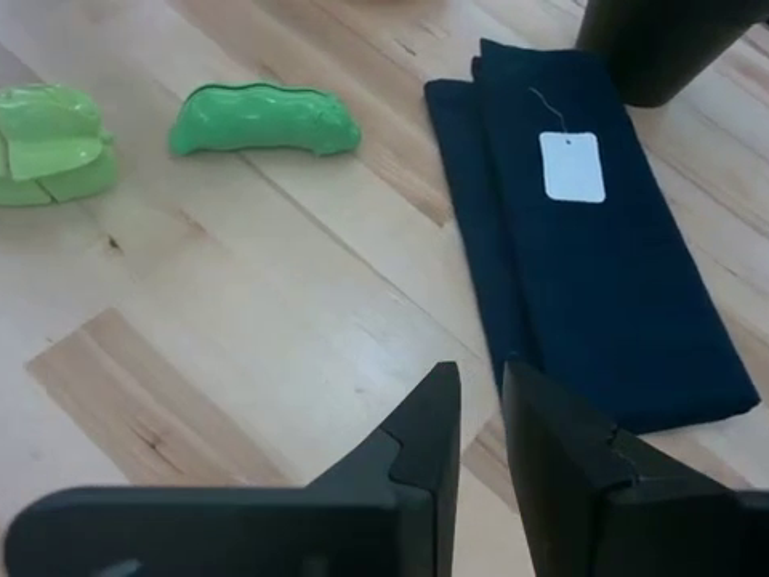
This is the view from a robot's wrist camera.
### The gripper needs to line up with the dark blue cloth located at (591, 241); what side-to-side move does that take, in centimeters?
The sideways correction needed to align the end effector with the dark blue cloth located at (591, 241) is 7.5 centimeters to the right.

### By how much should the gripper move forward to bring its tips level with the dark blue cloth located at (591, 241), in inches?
To be level with the dark blue cloth located at (591, 241), the gripper must still advance 7.1 inches.

